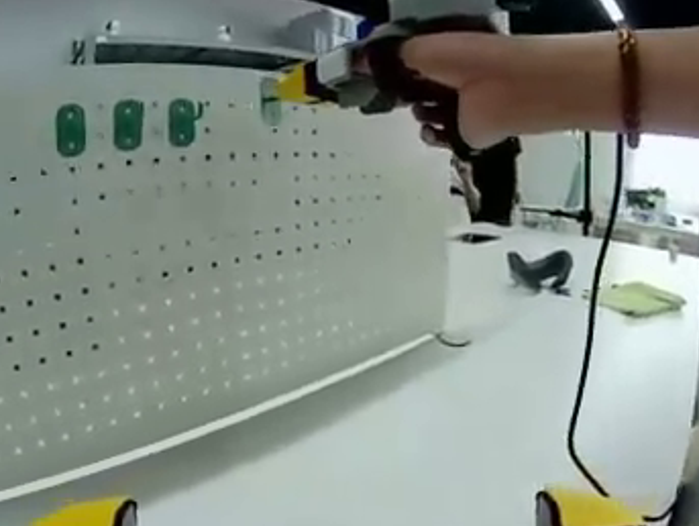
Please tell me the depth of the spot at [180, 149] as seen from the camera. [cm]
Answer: Roughly 36.0 centimetres
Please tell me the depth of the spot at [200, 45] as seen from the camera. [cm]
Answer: Roughly 209.4 centimetres
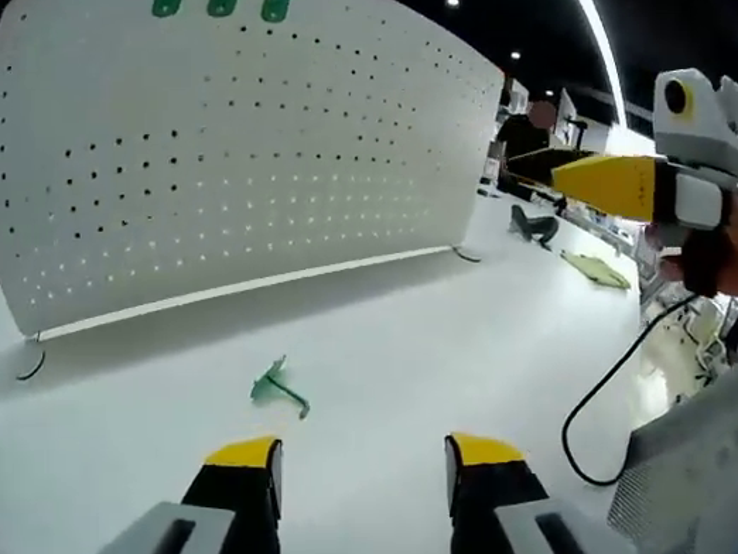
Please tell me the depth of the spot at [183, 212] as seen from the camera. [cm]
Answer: Roughly 23.9 centimetres
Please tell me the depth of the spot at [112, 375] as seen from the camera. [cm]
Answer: Roughly 17.4 centimetres
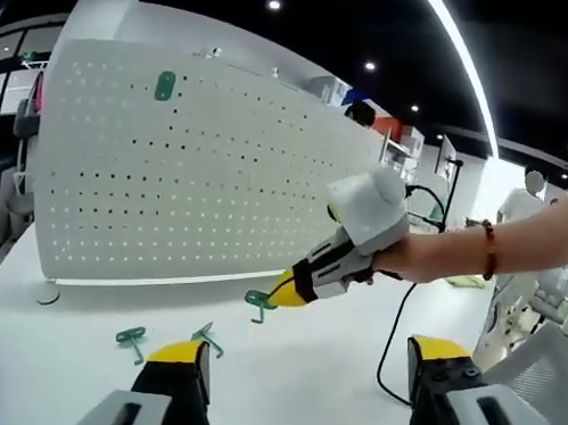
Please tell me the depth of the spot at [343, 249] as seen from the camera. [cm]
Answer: Roughly 26.0 centimetres
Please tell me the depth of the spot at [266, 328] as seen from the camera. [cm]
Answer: Roughly 33.2 centimetres
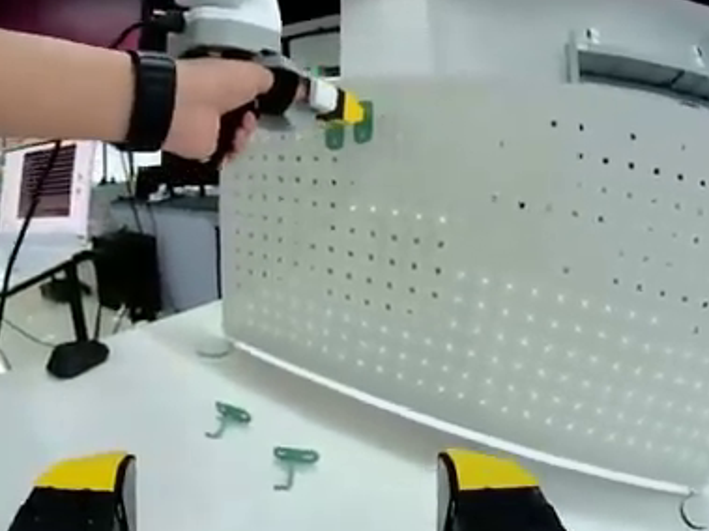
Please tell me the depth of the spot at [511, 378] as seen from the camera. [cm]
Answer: Roughly 37.2 centimetres
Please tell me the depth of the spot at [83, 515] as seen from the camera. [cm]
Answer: Roughly 5.9 centimetres
